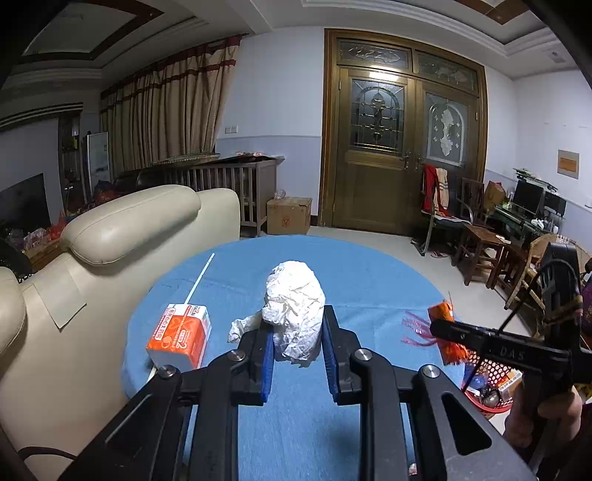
How much distance separates the camera from the round blue-covered desk seen at (370, 281) (centimeters)?
Answer:
approx. 66.0 centimetres
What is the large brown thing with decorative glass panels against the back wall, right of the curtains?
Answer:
A double door
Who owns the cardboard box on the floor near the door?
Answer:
Can't tell from the photo
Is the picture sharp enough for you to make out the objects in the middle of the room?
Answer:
Yes, the objects in the middle of the room are reasonably clear.
what is distance of the spot at (210, 295) to the camera
Answer in centimeters.
Answer:
approx. 57.1 centimetres
